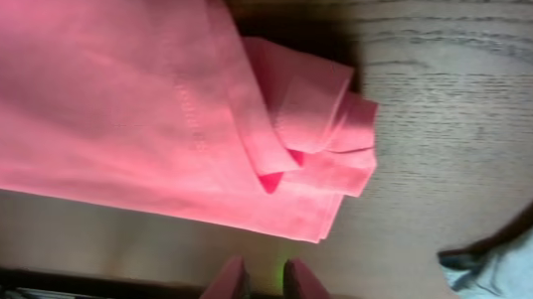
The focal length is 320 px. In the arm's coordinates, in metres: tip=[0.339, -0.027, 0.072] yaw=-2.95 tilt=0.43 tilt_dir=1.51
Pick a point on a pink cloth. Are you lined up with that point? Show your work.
Pink cloth: at (124, 109)
Going straight down, the gripper lands at: (279, 151)
Gap right in the picture ≈ -0.065 m
Gap up in the picture ≈ 0.006 m
Picture right, in the arm's axes = (cos(yaw), sin(yaw)) = (cos(-2.95), sin(-2.95)) = (-0.982, -0.190)
Picture up, in the arm's axes = (-sin(yaw), cos(yaw)) = (0.190, -0.982)
Move = gap right · picture right + gap up · picture up = -0.065 · (-0.982, -0.190) + 0.006 · (0.190, -0.982) = (0.065, 0.006) m
Goal = tip + move = (0.339, -0.027) + (0.065, 0.006) = (0.404, -0.021) m
Distance to move = √(0.065² + 0.006²) = 0.065 m
Lined up (within 0.02 m)? 0.065 ≥ 0.02, so no
